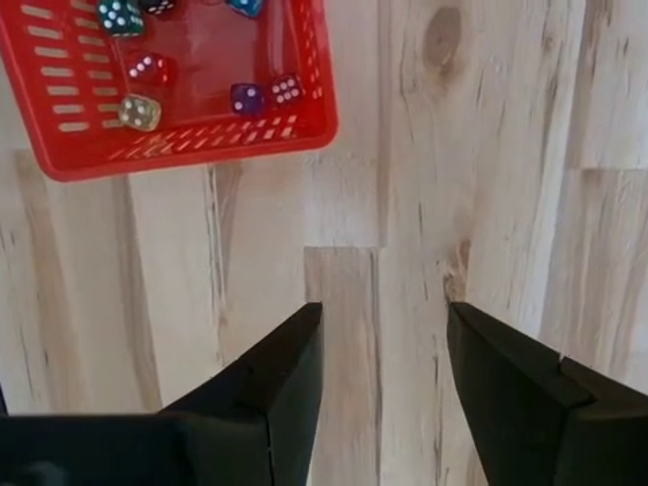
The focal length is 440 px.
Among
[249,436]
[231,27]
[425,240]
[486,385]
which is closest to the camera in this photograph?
[249,436]

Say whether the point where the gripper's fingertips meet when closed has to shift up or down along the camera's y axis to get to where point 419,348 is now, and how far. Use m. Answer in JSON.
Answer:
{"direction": "down", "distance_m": 0.042}

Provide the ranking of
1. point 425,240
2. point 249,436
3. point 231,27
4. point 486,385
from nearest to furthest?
1. point 249,436
2. point 486,385
3. point 231,27
4. point 425,240

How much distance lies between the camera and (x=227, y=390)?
0.065m

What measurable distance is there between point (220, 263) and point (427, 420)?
154mm

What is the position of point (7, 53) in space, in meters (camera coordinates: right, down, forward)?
(-0.110, -0.066, 0.159)

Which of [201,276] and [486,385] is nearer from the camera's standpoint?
[486,385]

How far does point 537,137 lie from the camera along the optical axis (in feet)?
0.695

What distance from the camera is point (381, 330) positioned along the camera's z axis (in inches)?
9.72

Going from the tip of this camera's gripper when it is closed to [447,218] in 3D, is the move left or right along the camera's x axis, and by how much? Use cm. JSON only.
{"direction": "right", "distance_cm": 4.8}

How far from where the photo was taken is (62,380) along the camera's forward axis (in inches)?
10.56

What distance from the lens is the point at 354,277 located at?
0.239 m

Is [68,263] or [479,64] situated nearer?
[479,64]

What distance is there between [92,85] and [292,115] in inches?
3.41

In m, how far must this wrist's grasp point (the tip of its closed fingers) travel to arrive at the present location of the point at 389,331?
0.144

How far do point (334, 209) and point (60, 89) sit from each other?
128 mm

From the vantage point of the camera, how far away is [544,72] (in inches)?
7.99

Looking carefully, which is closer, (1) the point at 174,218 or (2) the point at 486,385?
(2) the point at 486,385

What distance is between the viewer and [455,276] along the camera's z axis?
0.235 metres

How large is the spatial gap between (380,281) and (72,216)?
16.6 cm

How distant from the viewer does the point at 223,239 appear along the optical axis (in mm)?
237

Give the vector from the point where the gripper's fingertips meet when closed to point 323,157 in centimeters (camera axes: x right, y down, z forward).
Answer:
(-1.7, -6.1, 11.3)

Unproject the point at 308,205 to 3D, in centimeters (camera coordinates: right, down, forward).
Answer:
(-0.8, -1.9, 22.9)

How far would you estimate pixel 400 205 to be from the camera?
0.226m

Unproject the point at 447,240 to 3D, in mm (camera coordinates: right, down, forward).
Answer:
(66, -1, 230)

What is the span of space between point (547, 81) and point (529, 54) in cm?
1.6

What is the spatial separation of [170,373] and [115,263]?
0.072 m
